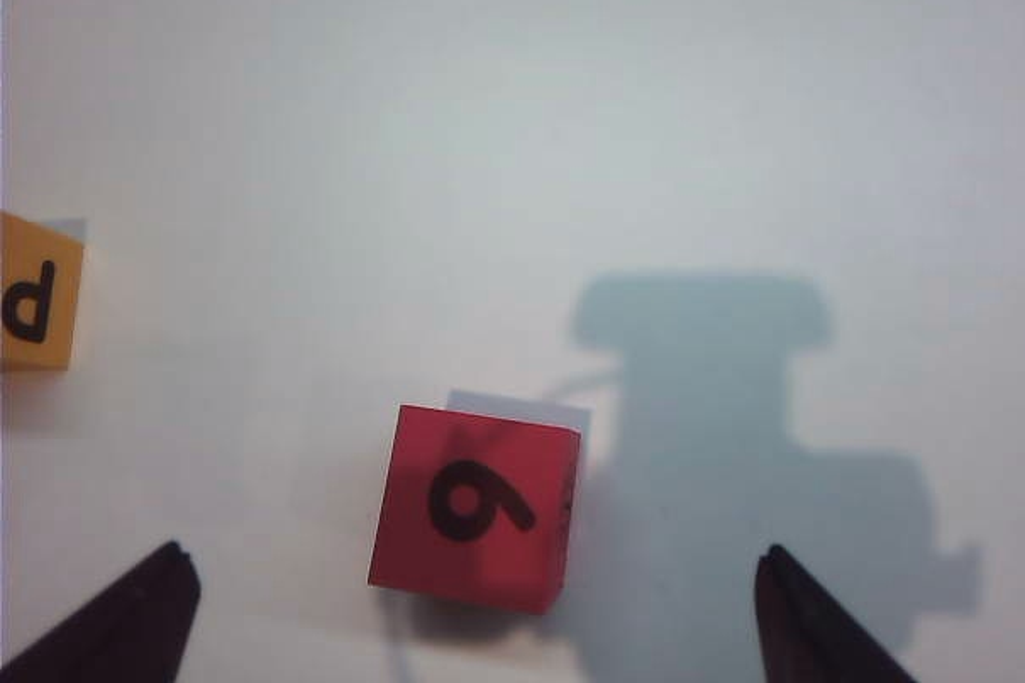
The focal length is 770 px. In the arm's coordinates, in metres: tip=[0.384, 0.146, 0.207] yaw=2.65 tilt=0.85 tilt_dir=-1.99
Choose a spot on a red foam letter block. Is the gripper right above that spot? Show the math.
Red foam letter block: at (476, 512)
Where the gripper would land: (561, 538)
Error right in the picture ≈ -0.024 m
Error up in the picture ≈ 0.006 m
Picture right, in the arm's axes = (cos(yaw), sin(yaw)) = (cos(2.65), sin(2.65)) = (-0.882, 0.472)
Picture up, in the arm's axes = (-sin(yaw), cos(yaw)) = (-0.472, -0.882)
Move = error right · picture right + error up · picture up = -0.024 · (-0.882, 0.472) + 0.006 · (-0.472, -0.882) = (0.018, -0.017) m
Goal = tip + move = (0.384, 0.146) + (0.018, -0.017) = (0.402, 0.129) m
Length of the move = √(0.018² + (-0.017)²) = 0.025 m
Lined up (within 0.02 m)? 0.025 ≥ 0.02, so no
